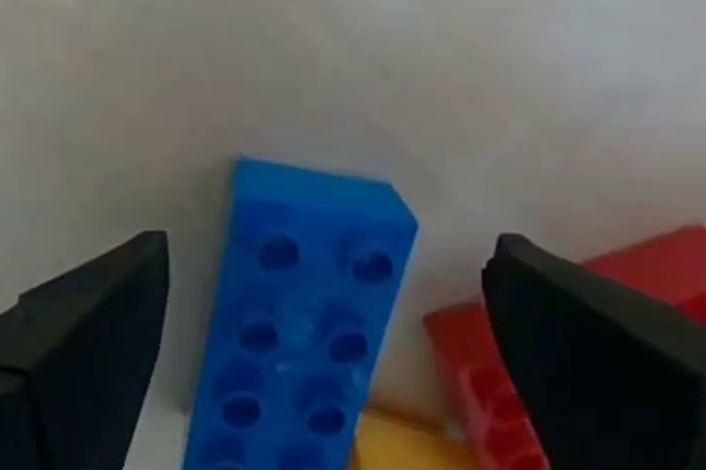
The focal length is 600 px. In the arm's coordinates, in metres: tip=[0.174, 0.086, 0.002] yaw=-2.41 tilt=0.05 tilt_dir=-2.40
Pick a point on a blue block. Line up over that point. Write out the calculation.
Blue block: at (311, 314)
Going straight down, the gripper lands at: (331, 254)
Offset right in the image ≈ -0.004 m
Offset up in the image ≈ -0.009 m
Image right, in the arm's axes = (cos(yaw), sin(yaw)) = (cos(-2.41), sin(-2.41)) = (-0.744, -0.668)
Image up, in the arm's axes = (-sin(yaw), cos(yaw)) = (0.668, -0.744)
Move = offset right * image right + offset up * image up = -0.004 * (-0.744, -0.668) + (-0.009) * (0.668, -0.744) = (-0.003, 0.009) m
Target = tip + move = (0.174, 0.086) + (-0.003, 0.009) = (0.171, 0.095) m
Length of the move = sqrt((-0.003)^2 + 0.009^2) = 0.009 m
Lined up before the move (within 0.02 m)? 0.009 < 0.02, so yes
